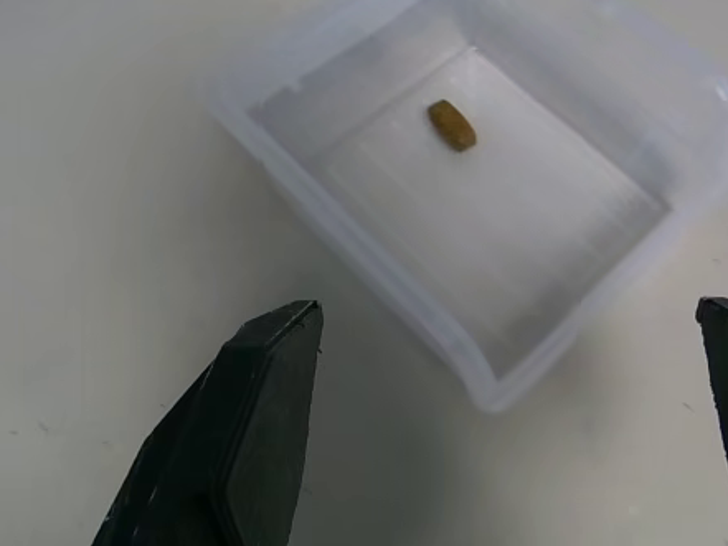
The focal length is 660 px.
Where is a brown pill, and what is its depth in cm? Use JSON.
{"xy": [454, 127], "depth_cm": 20.9}
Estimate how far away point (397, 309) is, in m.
0.187
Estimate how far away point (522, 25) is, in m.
0.220
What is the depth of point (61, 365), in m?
0.175
